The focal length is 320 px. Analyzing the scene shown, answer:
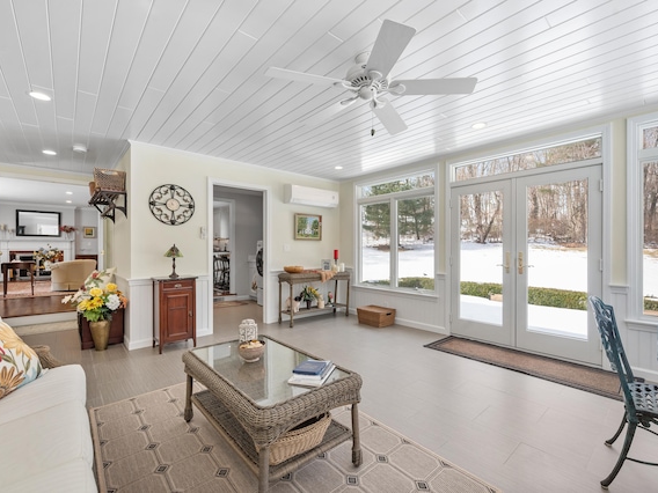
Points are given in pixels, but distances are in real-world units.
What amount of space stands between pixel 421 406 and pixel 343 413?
62 cm

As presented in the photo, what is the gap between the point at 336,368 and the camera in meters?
2.00

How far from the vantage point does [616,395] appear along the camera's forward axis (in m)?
2.56

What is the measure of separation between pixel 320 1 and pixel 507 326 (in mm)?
3814

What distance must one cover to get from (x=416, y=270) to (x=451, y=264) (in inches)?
26.1

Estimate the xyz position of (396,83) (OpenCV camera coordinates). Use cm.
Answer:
(40, -95, 187)

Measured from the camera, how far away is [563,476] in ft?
5.61

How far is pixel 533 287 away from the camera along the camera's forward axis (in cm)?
364

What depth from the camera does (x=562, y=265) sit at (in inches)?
135

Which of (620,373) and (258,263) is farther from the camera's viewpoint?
(258,263)

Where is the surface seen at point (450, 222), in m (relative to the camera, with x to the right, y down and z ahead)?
(1.68, -0.33, 4.40)

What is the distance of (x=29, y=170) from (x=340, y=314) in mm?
5325

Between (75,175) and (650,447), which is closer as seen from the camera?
(650,447)

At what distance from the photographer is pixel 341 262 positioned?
240 inches

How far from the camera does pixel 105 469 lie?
1.86 metres

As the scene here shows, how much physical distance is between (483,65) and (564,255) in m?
2.36

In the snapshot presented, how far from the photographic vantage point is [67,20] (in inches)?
72.3

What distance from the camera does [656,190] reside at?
9.36 ft

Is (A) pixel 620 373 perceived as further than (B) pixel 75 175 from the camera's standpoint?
No

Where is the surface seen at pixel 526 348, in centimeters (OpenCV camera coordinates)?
(230, 119, 366)

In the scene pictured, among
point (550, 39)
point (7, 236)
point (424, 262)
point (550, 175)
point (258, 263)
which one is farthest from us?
point (7, 236)

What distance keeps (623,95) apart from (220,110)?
346 centimetres

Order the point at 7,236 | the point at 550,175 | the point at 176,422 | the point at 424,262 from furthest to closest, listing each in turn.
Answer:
the point at 7,236
the point at 424,262
the point at 550,175
the point at 176,422
